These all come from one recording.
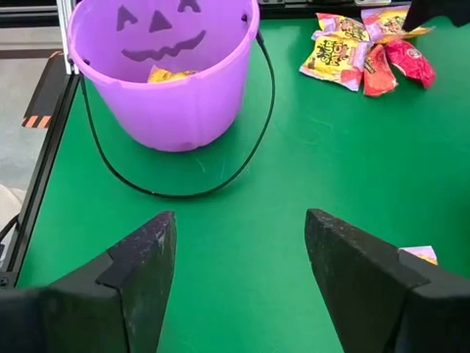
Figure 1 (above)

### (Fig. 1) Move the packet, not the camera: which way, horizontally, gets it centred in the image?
left

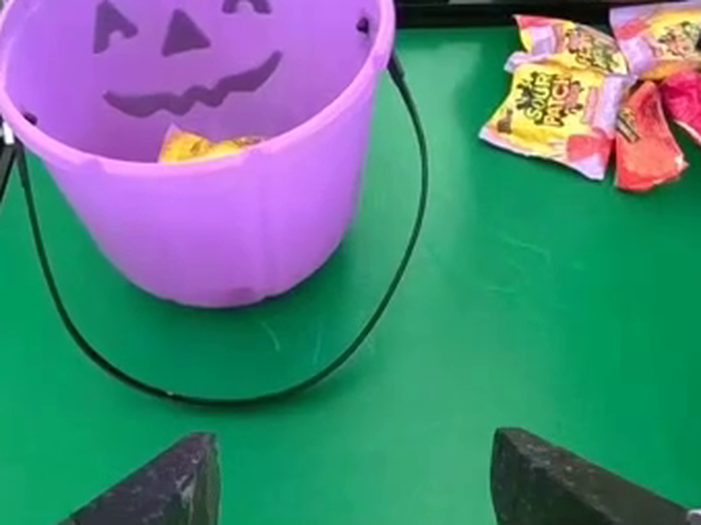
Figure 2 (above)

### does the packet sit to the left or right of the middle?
right

